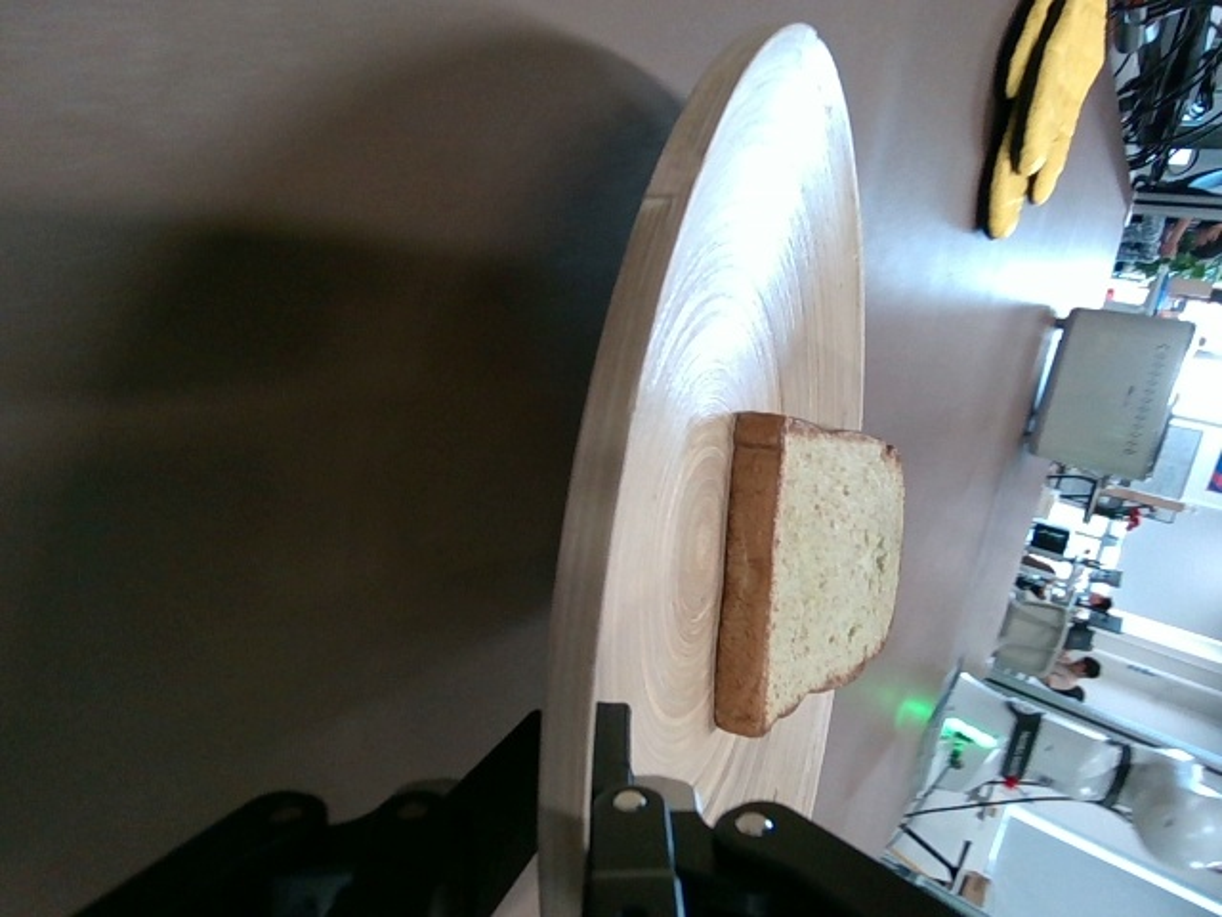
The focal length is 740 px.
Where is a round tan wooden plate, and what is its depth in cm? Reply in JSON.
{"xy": [736, 306], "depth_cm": 22.7}
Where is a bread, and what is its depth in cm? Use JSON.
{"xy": [816, 495], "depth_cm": 27.5}
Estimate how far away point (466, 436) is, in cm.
20.0
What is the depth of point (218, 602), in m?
0.154
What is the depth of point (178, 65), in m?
0.123
